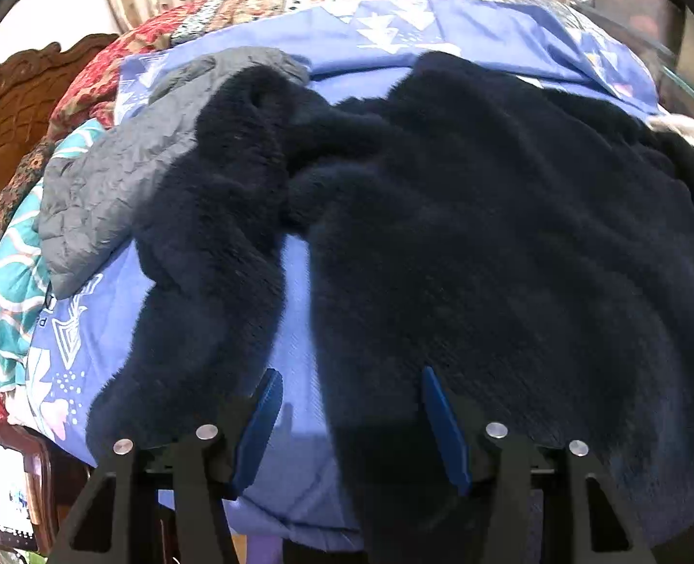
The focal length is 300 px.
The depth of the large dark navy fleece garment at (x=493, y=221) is 8 inches.
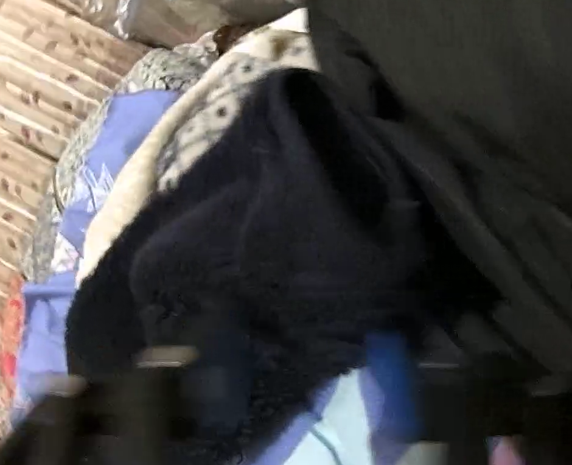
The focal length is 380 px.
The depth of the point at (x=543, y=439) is 2 inches.
